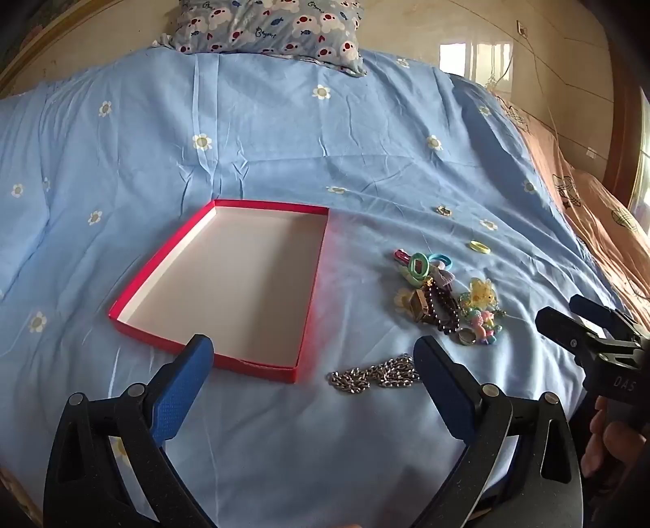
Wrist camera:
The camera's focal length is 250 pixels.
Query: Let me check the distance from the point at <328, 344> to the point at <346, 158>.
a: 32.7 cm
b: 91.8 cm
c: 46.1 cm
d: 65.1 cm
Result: c
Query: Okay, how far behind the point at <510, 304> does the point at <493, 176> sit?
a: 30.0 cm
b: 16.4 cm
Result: a
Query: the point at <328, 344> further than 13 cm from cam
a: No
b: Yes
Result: b
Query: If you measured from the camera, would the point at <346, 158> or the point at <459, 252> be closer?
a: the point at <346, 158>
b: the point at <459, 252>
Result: b
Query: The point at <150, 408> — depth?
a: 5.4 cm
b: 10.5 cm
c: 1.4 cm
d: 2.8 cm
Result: a
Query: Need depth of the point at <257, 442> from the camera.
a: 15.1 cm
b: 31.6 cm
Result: a
